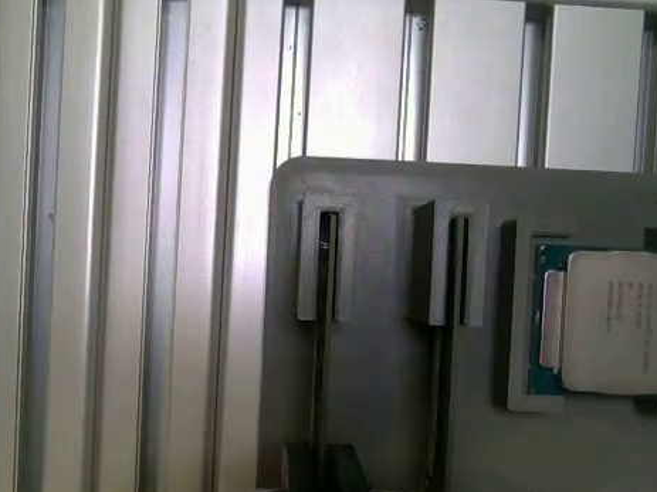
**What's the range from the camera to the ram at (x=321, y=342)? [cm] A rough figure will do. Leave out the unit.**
17

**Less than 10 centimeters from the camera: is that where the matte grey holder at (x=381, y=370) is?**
no

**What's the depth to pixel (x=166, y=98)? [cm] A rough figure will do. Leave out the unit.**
18

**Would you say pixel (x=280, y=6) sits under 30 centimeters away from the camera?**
yes

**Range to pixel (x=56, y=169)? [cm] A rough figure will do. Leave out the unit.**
18

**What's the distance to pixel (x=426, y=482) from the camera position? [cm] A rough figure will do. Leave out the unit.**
17

